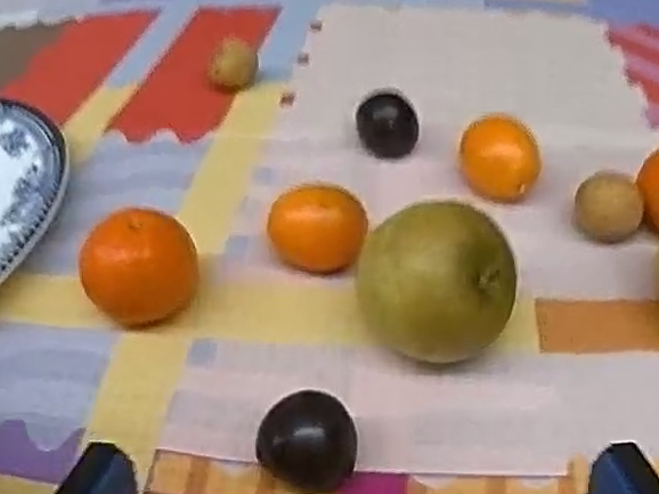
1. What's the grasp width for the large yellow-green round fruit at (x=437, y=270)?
The large yellow-green round fruit at (x=437, y=270): about 4.7 cm.
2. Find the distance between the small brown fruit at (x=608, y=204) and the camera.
The small brown fruit at (x=608, y=204) sits about 25.0 cm away.
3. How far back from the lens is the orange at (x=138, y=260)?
About 21.4 cm from the camera.
